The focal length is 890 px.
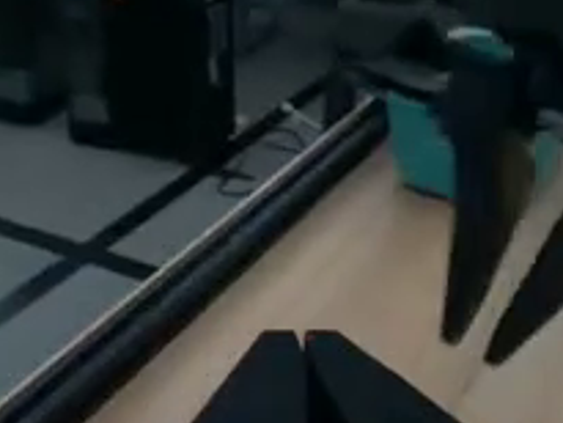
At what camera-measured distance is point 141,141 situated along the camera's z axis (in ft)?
8.653

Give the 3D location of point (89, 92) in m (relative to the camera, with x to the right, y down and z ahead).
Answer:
(-0.589, -0.362, 2.668)

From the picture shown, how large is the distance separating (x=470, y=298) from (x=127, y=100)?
2388 mm

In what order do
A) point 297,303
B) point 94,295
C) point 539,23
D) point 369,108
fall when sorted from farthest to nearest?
point 94,295
point 369,108
point 297,303
point 539,23

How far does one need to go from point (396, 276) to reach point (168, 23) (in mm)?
2101

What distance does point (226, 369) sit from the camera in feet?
1.298

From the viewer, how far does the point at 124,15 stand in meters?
2.489

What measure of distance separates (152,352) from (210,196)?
1.982m

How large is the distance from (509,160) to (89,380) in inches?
7.47

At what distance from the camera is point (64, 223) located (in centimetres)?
222.6

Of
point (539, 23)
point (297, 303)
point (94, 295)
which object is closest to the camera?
point (539, 23)

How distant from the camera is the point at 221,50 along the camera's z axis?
99.28 inches

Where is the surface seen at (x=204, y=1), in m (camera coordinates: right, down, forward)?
(-0.214, -0.570, 2.409)

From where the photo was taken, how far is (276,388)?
0.086 metres

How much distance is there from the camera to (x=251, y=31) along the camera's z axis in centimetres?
366.7

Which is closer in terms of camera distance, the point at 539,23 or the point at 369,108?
the point at 539,23

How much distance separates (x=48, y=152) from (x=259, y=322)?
7.624 ft

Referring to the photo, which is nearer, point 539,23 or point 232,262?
point 539,23

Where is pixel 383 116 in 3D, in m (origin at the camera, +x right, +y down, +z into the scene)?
(0.068, -0.065, 0.622)

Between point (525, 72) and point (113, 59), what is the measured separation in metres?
2.380

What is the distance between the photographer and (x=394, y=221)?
51.9 centimetres

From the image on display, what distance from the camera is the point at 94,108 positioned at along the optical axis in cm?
267.4
